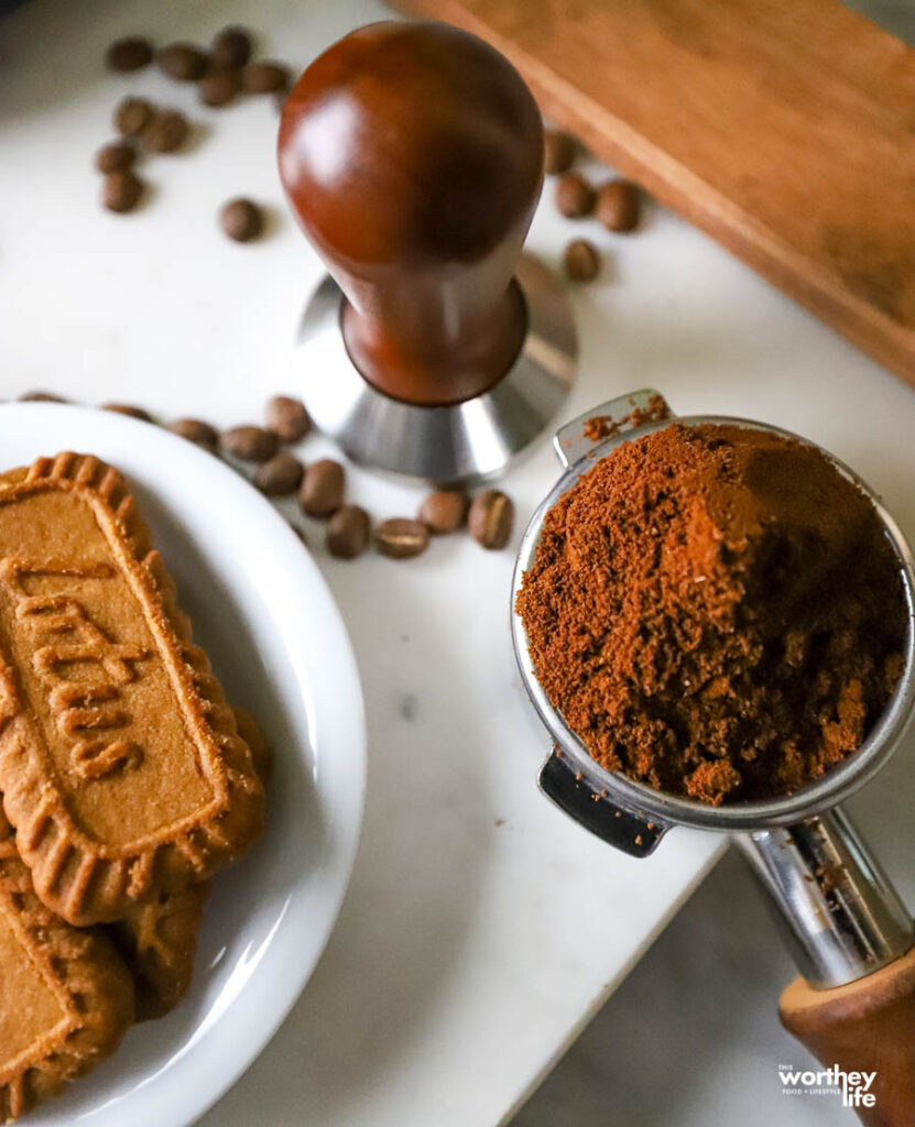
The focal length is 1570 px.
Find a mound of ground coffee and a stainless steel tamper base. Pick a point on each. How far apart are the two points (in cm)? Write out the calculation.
Mound of ground coffee: pixel (716, 613), depth ≈ 24.2 cm
Stainless steel tamper base: pixel (440, 428), depth ≈ 32.8 cm
Offset in the image plane ≈ 5.6 cm
Depth offset = 32.8 − 24.2 = 8.6 cm
Distance = √(offset in the image plane² + depth offset²) = √(5.6² + 8.6²) = 10.3 cm
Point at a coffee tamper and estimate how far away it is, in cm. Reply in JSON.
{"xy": [424, 252], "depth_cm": 25.8}
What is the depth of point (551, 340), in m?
0.34
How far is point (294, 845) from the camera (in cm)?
29.7
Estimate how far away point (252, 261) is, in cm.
35.3
